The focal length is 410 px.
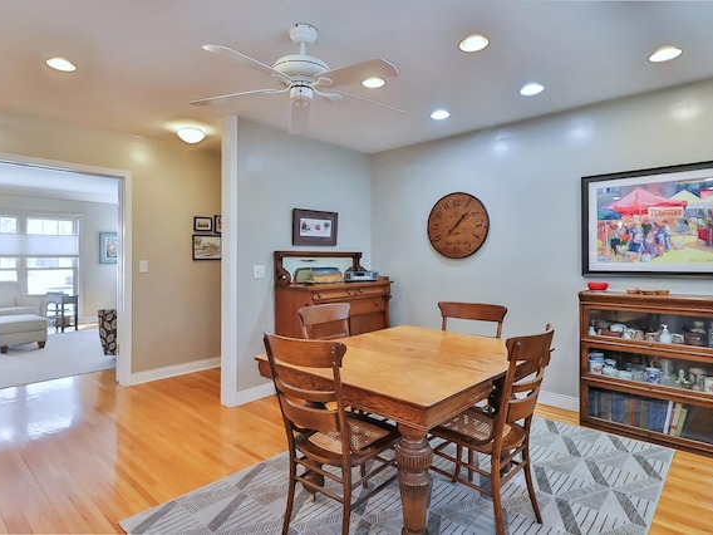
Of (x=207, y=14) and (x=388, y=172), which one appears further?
(x=388, y=172)

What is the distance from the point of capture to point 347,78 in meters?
1.94

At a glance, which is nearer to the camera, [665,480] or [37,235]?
[665,480]

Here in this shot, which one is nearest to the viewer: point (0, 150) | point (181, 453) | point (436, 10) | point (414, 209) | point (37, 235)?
point (436, 10)

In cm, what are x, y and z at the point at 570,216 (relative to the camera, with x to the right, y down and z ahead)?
(172, -41, 335)

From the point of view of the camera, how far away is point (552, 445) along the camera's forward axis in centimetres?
272

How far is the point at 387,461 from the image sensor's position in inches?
77.4

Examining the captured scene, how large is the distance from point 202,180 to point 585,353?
4049mm

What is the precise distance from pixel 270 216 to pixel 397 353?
2.12m

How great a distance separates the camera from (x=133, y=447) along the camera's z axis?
2.68 m

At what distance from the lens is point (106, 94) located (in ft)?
9.69

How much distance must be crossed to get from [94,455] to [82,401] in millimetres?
1236

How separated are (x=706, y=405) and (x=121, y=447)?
3.73 metres

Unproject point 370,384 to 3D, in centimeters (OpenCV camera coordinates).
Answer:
(6, 45, 160)

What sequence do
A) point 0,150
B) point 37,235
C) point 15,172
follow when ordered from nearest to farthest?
point 0,150 → point 15,172 → point 37,235

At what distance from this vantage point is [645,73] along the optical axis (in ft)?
8.77

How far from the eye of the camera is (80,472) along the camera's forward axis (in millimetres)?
2349

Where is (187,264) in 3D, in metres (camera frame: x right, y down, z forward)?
(-1.84, -0.03, 4.47)

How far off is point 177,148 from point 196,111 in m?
1.18

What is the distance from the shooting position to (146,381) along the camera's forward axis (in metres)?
4.11

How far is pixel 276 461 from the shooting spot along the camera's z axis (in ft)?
8.24

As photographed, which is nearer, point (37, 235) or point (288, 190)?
point (288, 190)

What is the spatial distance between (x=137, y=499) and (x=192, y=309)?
2616 mm
